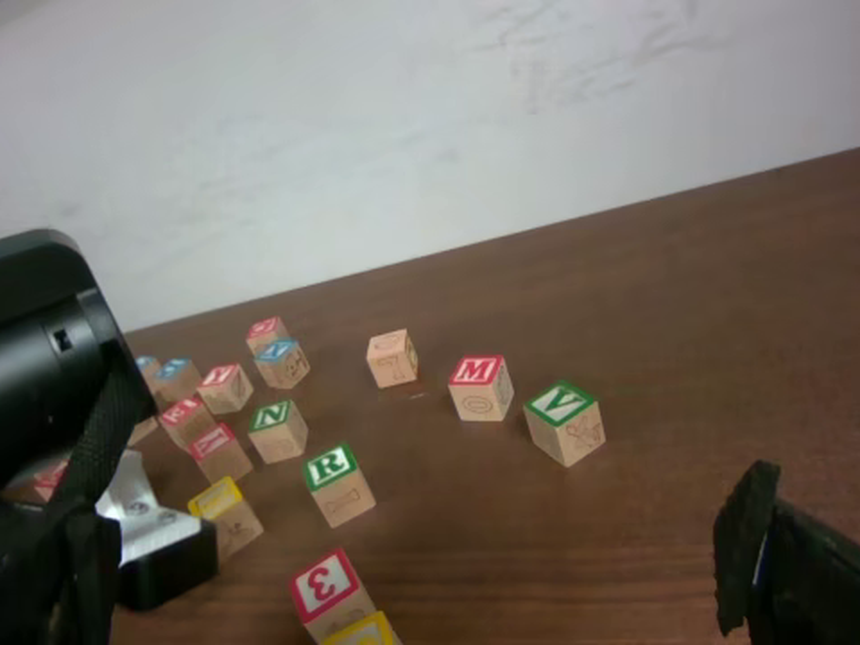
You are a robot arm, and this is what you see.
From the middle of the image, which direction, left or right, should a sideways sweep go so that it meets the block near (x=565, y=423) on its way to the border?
right
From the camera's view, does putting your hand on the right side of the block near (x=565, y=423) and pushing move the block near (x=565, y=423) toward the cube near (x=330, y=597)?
yes
